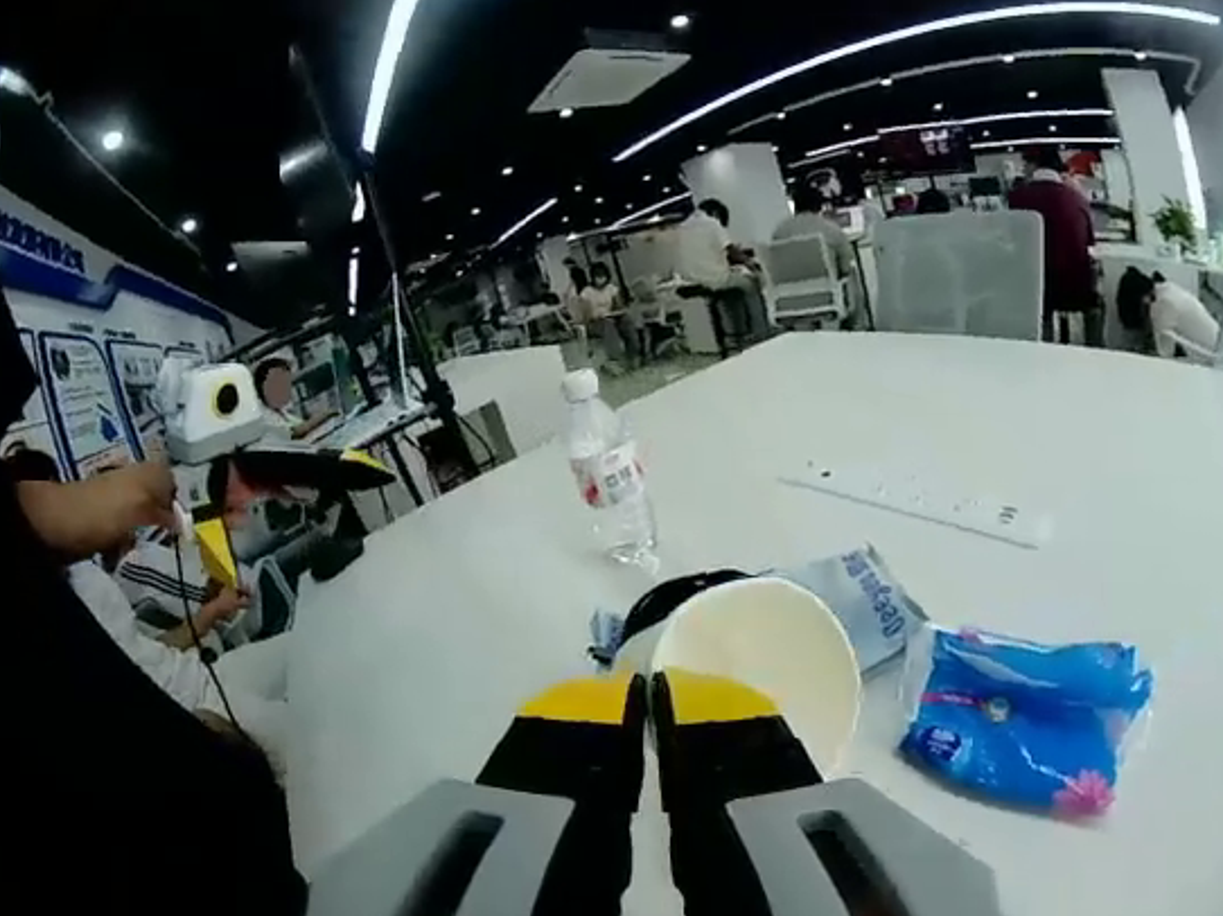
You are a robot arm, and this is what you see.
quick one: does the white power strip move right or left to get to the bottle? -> left
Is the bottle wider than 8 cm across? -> no
